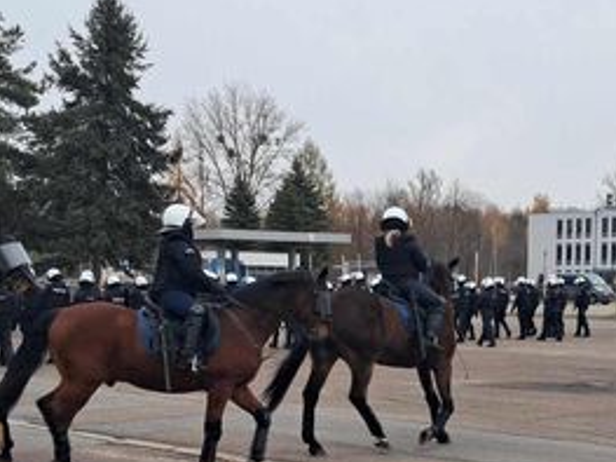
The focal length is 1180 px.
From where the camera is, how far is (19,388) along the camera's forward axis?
10596mm

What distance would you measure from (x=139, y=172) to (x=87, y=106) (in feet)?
11.8

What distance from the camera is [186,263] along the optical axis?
33.5 feet

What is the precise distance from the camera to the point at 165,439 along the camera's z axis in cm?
1306

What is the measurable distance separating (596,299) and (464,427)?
2311 inches

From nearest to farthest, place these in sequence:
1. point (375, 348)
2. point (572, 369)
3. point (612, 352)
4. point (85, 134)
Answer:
1. point (375, 348)
2. point (572, 369)
3. point (612, 352)
4. point (85, 134)

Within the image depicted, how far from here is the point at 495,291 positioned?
113ft

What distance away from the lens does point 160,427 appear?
1406cm

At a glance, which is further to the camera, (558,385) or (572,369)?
(572,369)

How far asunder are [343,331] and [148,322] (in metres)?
2.68

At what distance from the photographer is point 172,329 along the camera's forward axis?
10.1m

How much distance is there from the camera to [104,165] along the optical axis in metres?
53.3

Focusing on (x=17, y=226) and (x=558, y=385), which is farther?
(x=17, y=226)

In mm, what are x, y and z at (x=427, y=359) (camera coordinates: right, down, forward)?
(1306, 1409, 12798)

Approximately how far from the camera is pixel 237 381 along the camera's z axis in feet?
33.6

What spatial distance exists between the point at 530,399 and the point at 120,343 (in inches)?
344

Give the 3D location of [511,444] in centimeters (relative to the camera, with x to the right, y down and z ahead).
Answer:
(220, 230, 1253)

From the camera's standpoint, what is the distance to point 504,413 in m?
15.5

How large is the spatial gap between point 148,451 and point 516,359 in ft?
50.8

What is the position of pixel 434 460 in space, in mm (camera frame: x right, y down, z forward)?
(1240, 2254, 11420)

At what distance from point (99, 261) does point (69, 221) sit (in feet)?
7.42

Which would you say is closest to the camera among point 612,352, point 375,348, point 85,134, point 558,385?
point 375,348
